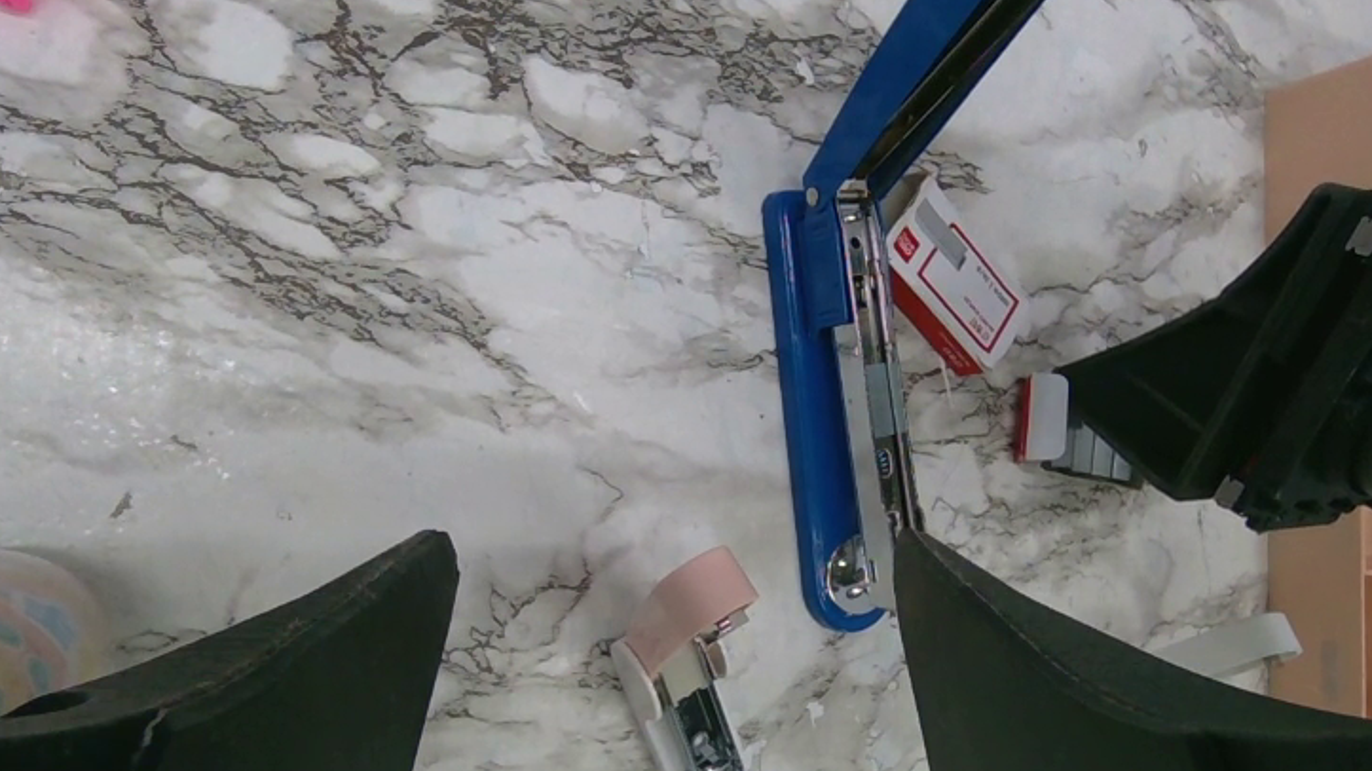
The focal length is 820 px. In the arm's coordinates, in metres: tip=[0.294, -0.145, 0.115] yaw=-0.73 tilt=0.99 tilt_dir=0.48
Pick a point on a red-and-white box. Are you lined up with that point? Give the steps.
Red-and-white box: at (963, 302)
Where the gripper would land if lowered straight down: (518, 517)
Error right in the picture ≈ 0.156 m
Error up in the picture ≈ 0.074 m
Picture right, in the arm's axes = (cos(yaw), sin(yaw)) = (cos(-0.73), sin(-0.73)) = (0.745, -0.667)
Picture up, in the arm's axes = (-sin(yaw), cos(yaw)) = (0.667, 0.745)
Move = error right × picture right + error up × picture up = 0.156 × (0.745, -0.667) + 0.074 × (0.667, 0.745) = (0.166, -0.049) m
New position = tip + move = (0.294, -0.145) + (0.166, -0.049) = (0.460, -0.194) m
Distance to move = √(0.166² + (-0.049)²) = 0.173 m
Lined up (within 0.02 m)? 0.173 ≥ 0.02, so no
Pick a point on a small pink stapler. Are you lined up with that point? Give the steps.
Small pink stapler: at (667, 654)
Where the gripper would land if lowered straight down: (518, 517)
Error right in the picture ≈ 0.027 m
Error up in the picture ≈ -0.033 m
Picture right, in the arm's axes = (cos(yaw), sin(yaw)) = (cos(-0.73), sin(-0.73)) = (0.745, -0.667)
Picture up, in the arm's axes = (-sin(yaw), cos(yaw)) = (0.667, 0.745)
Move = error right × picture right + error up × picture up = 0.027 × (0.745, -0.667) + (-0.033) × (0.667, 0.745) = (-0.002, -0.043) m
New position = tip + move = (0.294, -0.145) + (-0.002, -0.043) = (0.292, -0.188) m
Distance to move = √((-0.002)² + (-0.043)²) = 0.043 m
Lined up (within 0.02 m)? 0.043 ≥ 0.02, so no
